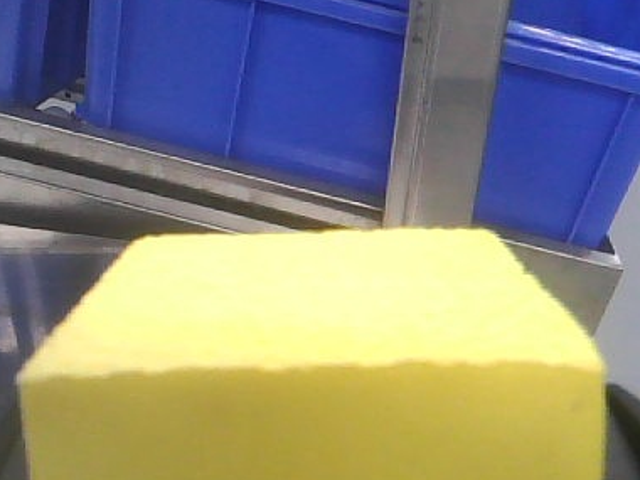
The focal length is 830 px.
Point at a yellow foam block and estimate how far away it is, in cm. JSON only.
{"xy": [305, 440], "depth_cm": 7.5}
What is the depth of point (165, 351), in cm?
7.6
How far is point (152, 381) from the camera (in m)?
0.07
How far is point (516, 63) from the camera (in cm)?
60.4
